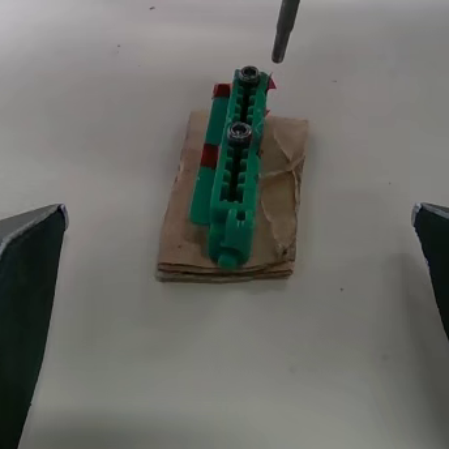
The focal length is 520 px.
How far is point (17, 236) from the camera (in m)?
0.081
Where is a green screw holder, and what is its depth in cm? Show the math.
Location: (225, 196)
Edges: (201, 162), (259, 170)
Apparent span = sqrt((259 - 201)^2 + (170 - 162)^2) = 59 px
Real span ≈ 1.2 cm
Distance = focal length * real span / apparent span = 520 * 1.2 / 59 = 10.6 cm
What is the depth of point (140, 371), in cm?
8.8
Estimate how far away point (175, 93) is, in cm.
13.8
